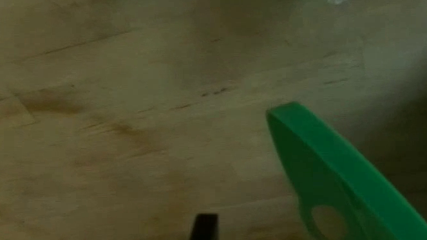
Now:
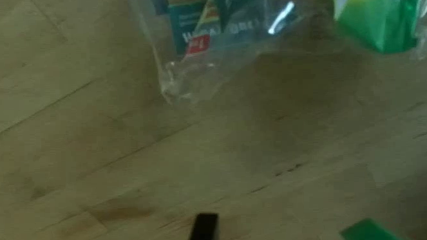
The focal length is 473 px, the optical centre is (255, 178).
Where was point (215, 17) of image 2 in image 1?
out of view
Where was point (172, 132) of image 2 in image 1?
[114, 33]
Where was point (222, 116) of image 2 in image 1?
[163, 27]
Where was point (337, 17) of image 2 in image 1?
out of view
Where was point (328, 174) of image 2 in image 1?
[248, 103]
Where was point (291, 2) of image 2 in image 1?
out of view
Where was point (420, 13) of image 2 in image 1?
out of view
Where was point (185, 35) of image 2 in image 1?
out of view
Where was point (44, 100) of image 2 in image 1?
out of view
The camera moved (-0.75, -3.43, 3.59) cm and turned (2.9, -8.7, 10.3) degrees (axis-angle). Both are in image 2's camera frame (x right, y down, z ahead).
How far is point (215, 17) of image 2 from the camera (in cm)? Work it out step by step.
Match in image 1: out of view, so can't triangulate
Depth by eye ≈ 18.1 cm
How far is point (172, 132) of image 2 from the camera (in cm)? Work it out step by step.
Match in image 1: (114, 33)
Lens distortion: small
With the camera's turn undone = (114, 33) rotated by (-2.9, 8.7, -10.3) degrees = (170, 83)
Disparity in y = 83 - 132 = -49 px
Pixels from centre = 83 - 178 = -95 px
Depth = (focal length * move down - pixels from centre * move ahead) / disparity = (473 * (-3.43) - (-95) * 3.59) / (-49) = (-1622.39 - (-341.05)) / (-49) = -1281.34 / (-49) = 26.1 cm
